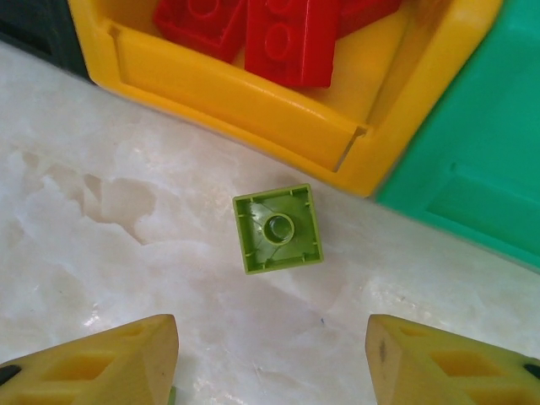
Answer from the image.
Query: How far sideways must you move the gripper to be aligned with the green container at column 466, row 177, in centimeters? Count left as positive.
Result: -6.1
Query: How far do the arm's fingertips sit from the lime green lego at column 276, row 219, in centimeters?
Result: 5.2
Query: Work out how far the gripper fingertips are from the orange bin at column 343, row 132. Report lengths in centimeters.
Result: 6.7
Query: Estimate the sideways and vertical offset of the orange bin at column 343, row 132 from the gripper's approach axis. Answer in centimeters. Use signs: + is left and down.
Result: [-2.4, -4.6]
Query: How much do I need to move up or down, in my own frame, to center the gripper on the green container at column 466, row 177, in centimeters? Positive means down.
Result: -3.5
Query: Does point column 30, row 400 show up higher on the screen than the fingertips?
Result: no
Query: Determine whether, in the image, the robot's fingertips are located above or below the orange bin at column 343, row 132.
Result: below
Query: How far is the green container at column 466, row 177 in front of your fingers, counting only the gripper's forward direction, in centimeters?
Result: 2.8
